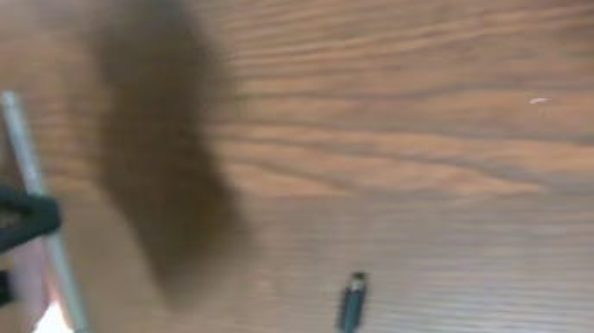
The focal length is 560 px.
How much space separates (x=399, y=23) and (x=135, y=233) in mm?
230

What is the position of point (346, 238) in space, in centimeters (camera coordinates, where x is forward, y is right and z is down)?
(30.6, 2.8, 4.0)

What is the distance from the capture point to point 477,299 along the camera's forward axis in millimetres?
262

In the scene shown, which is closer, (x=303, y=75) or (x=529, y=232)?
(x=529, y=232)

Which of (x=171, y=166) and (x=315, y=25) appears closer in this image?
(x=315, y=25)

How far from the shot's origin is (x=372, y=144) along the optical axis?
30.5 cm

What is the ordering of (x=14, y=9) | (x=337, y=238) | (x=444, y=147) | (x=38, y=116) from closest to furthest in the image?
1. (x=444, y=147)
2. (x=337, y=238)
3. (x=38, y=116)
4. (x=14, y=9)

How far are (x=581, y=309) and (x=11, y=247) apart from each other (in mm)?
261

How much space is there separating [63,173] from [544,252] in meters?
0.361

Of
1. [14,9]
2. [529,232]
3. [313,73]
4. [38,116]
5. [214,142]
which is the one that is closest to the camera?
[529,232]

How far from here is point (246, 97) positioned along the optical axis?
0.357 m

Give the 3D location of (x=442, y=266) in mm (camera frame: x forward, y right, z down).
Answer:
(274, 74, 50)

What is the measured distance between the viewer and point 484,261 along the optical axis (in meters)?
0.263

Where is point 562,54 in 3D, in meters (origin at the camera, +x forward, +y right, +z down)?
(0.255, 0.124, -0.052)

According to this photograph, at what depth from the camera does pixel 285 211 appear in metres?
0.331

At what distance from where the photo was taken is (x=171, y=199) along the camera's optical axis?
38.3 centimetres

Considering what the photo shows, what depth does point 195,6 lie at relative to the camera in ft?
1.285

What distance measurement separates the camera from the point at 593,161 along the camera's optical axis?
242 millimetres

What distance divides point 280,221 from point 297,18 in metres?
0.122

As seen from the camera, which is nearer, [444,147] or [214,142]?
[444,147]

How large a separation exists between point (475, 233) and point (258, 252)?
133mm

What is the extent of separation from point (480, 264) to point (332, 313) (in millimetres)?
88

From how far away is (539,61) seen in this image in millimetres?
261
